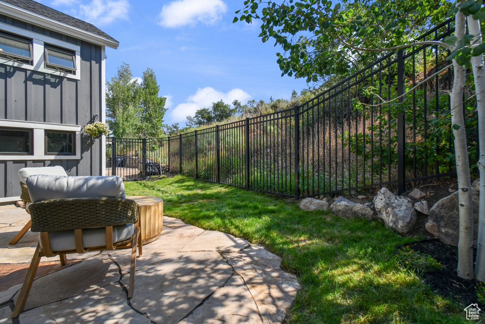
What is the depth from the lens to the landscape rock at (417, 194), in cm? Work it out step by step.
Opposite edges: (412, 190), (425, 197)
Physical size across the view ~ 18.1 cm
Size in pixels = sqrt((425 - 412)**2 + (197 - 190)**2) = 15 px
Focal length ~ 230 px
Distance from the camera = focal length * physical size / size in pixels = 230 * 18.1 / 15 = 277.5 cm
